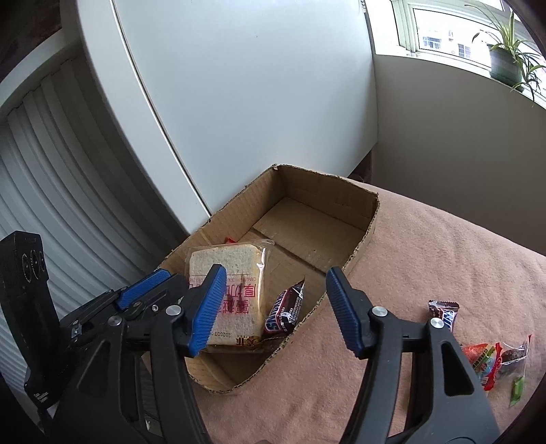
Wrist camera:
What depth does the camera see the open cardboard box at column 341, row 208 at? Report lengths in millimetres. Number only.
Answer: 265
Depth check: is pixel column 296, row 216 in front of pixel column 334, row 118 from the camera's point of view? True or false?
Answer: true
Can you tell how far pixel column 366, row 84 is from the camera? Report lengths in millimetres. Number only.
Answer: 466
